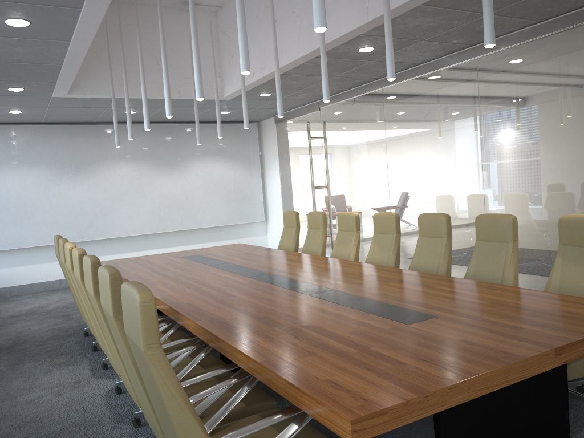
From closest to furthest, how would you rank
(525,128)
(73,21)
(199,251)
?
(73,21), (525,128), (199,251)

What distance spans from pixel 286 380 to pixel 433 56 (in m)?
6.09

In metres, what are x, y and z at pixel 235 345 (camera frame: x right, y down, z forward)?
(-0.33, 0.75, 3.00)

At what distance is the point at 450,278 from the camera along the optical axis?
4459 mm

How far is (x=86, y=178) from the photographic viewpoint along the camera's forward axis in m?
10.8

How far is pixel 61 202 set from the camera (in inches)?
417

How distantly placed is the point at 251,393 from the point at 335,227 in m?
7.09

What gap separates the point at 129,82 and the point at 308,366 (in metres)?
7.06

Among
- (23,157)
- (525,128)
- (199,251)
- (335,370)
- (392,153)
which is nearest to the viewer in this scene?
(335,370)

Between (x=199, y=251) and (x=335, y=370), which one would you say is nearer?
(x=335, y=370)

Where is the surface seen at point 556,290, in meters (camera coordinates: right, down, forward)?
(2.19, 0.59, 4.18)

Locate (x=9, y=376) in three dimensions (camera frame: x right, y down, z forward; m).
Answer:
(-3.04, 1.70, 5.46)

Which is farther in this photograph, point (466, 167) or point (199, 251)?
point (199, 251)

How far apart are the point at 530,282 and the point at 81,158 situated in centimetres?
893

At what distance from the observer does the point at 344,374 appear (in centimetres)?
241

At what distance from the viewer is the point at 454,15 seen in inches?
215

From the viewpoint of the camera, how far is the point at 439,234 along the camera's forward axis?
5331mm

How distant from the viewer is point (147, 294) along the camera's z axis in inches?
87.4

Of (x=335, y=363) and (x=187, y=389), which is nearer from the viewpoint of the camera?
(x=335, y=363)

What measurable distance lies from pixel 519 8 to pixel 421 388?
473 cm

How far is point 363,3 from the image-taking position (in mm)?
5439

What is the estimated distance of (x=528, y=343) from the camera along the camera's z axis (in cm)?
264

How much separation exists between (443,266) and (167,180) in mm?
7955
